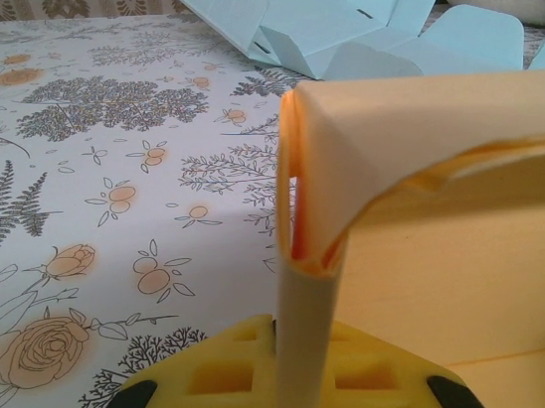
Along the camera's viewing axis, the spot at (416, 369) is 6.6 cm out.
The straight-line distance between the spot at (9, 92) and the spot at (416, 369) is 32.4 cm.
The depth gap between the spot at (492, 357) and the farther spot at (9, 92) is 16.0 cm.
The distance from the camera to the spot at (408, 133) is 4.8 cm.
